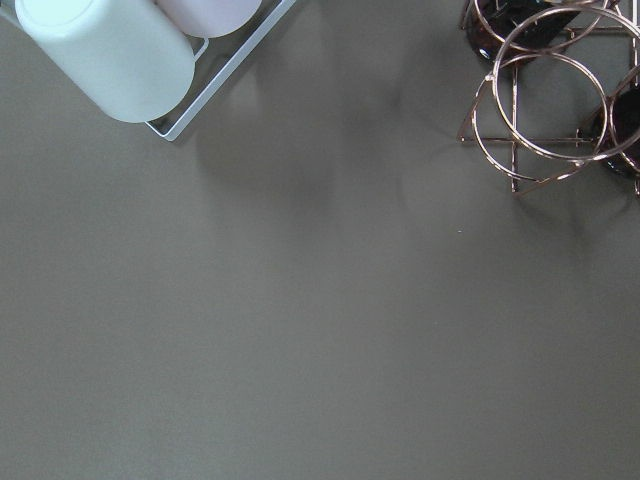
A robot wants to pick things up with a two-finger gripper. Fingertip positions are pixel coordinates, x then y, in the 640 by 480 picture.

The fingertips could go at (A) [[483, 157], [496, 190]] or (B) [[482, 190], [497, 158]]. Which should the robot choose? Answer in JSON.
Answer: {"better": "B", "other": "finger_hits_object"}

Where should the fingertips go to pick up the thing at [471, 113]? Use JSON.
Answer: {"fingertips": [[476, 189], [500, 159]]}

